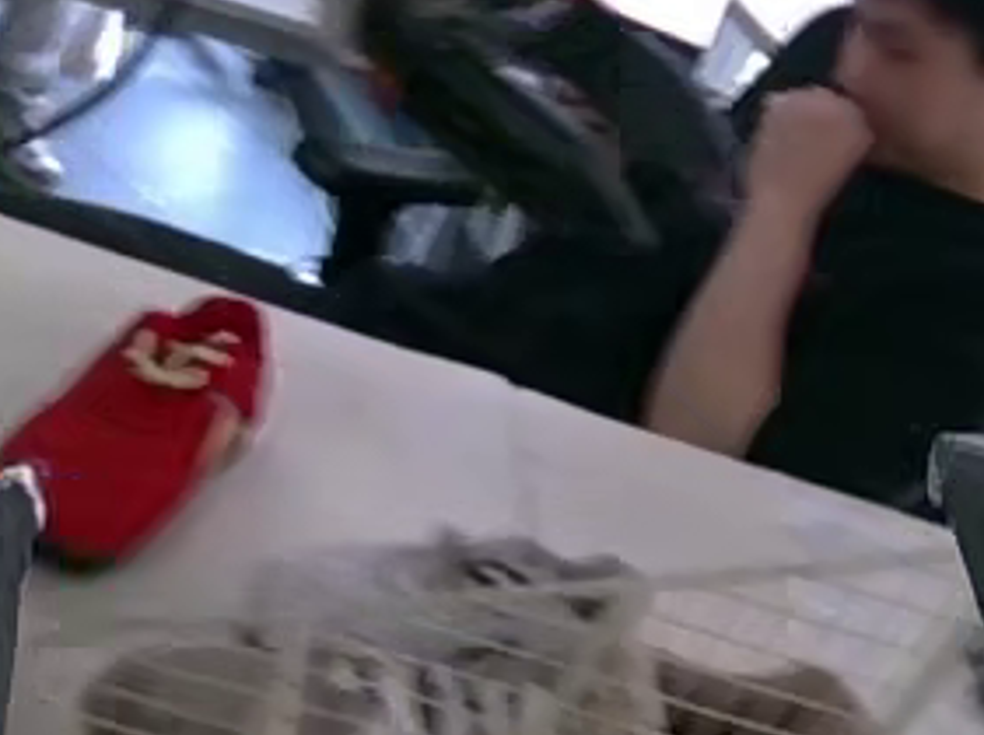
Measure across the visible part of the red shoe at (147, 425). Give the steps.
Physical span ≈ 7.1 cm
Endpoints: (91, 362), (199, 482)
Span in the image = √((199 − 91)² + (482 − 362)²) = 161 px
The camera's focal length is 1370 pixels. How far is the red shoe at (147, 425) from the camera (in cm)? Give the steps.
Depth = focal length × physical span / span in the image = 1370 × 7.1 / 161 = 60.4 cm
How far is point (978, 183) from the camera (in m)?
1.023
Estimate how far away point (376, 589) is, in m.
0.561
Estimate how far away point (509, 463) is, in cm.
74.1
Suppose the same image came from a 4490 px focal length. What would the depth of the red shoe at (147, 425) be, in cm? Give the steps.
Depth = focal length × physical span / span in the image = 4490 × 7.1 / 161 = 198.0 cm
